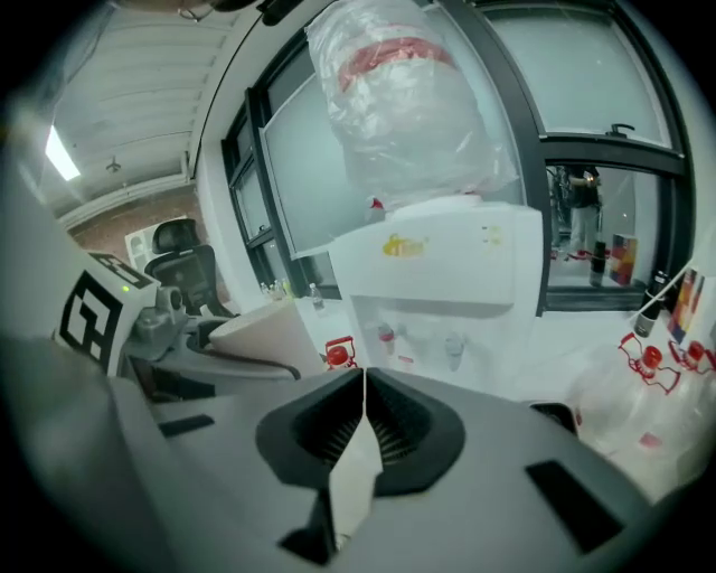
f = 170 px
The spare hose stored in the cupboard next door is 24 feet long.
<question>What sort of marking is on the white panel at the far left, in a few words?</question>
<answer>A black and white square fiducial marker</answer>
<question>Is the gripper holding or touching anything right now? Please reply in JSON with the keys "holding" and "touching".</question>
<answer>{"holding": null, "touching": null}</answer>
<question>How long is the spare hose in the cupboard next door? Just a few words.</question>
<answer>24 feet</answer>
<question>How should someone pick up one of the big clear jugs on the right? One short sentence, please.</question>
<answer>Lift it by its red handle and keep it upright.</answer>
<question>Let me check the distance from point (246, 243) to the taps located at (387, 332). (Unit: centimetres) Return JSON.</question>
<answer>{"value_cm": 223.8}</answer>
